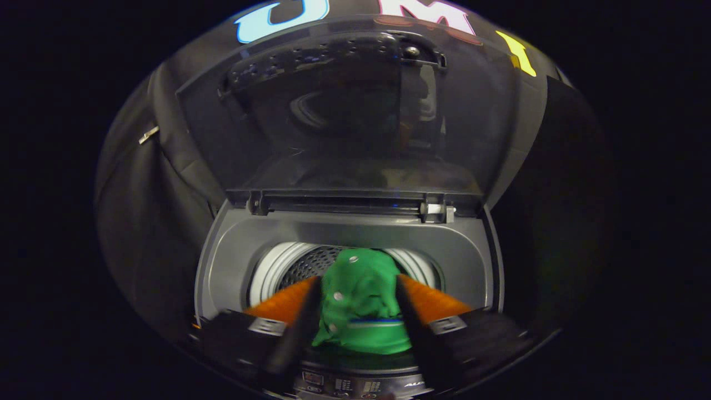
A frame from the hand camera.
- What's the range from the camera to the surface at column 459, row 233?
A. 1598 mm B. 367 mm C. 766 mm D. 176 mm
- D
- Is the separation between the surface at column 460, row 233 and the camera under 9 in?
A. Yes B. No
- A
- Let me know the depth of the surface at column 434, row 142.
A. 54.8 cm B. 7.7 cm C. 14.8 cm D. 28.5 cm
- C
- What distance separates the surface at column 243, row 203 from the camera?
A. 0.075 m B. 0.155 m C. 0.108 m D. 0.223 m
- D
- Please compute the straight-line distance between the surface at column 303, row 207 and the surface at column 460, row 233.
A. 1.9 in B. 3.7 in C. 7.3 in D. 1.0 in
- C
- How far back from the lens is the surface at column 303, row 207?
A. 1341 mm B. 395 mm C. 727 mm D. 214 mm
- D
